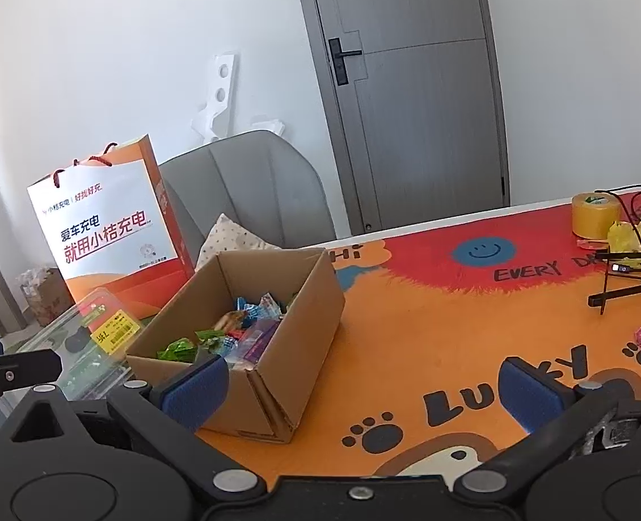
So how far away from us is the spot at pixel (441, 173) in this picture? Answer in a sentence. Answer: The camera is separated from the spot at pixel (441, 173) by 210.2 cm.
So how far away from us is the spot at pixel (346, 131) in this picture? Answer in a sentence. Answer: The camera is separated from the spot at pixel (346, 131) by 202.3 cm.
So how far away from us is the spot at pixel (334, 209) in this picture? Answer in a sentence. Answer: The camera is separated from the spot at pixel (334, 209) by 221.1 cm.
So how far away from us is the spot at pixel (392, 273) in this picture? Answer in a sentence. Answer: The camera is separated from the spot at pixel (392, 273) by 59.8 cm.
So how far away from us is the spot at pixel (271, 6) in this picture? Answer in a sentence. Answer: The camera is separated from the spot at pixel (271, 6) by 175.0 cm.
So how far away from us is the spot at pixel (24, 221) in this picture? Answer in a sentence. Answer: The camera is separated from the spot at pixel (24, 221) by 229.0 cm.
